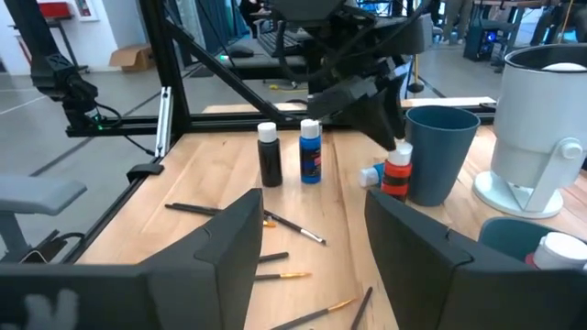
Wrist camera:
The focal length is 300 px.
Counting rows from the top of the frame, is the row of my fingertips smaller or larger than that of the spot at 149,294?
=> smaller
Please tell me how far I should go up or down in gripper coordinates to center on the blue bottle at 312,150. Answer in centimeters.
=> down by 7.8
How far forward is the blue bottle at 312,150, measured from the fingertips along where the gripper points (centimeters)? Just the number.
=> 32.7
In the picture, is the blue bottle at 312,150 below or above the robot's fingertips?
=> above
